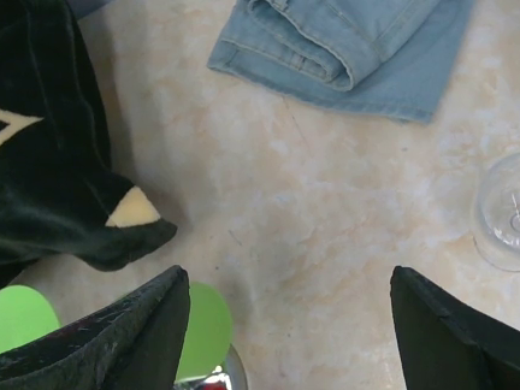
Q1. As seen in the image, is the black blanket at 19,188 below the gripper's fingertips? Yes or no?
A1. No.

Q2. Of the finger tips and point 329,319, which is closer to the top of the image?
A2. The finger tips.

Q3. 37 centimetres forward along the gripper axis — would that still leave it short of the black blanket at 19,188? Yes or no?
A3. No.

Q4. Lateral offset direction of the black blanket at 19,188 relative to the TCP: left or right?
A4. Left.

